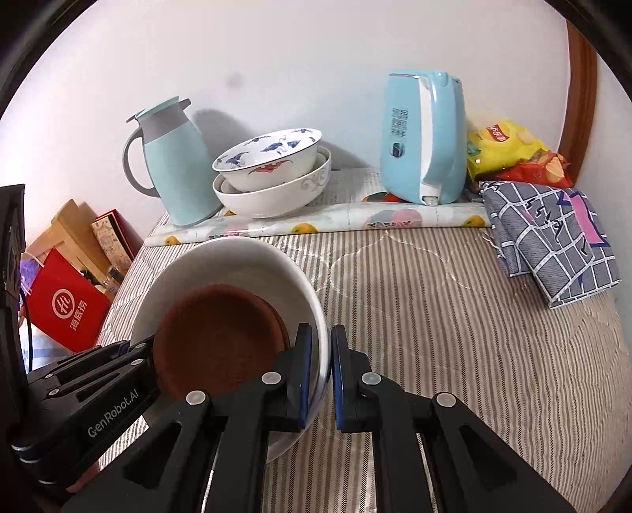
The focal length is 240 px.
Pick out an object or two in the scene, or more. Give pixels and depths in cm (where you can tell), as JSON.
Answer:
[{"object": "brown dish", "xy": [217, 339], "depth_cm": 12.1}, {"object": "checked cloth", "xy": [553, 244]}]

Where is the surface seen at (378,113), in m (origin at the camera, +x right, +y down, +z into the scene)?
(0.104, -0.286, 0.371)

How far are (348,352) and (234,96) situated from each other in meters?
0.474

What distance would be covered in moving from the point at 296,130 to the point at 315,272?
0.273 metres

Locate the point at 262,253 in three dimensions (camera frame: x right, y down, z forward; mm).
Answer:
(-31, -9, 126)

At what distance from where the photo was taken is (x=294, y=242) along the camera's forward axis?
0.339m

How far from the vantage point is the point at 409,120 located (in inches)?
10.30

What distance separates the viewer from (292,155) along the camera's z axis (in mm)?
289

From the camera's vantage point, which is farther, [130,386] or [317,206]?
[317,206]

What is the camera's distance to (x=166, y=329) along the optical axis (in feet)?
0.347

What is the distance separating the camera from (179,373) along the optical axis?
0.100 metres

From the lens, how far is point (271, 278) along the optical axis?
5.24 inches

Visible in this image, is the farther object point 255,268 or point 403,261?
point 403,261

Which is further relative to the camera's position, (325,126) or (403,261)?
(325,126)

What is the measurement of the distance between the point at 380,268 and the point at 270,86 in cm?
37.0

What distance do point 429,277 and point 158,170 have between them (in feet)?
1.468

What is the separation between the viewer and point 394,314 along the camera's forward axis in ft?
0.817

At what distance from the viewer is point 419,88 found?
22.1 centimetres
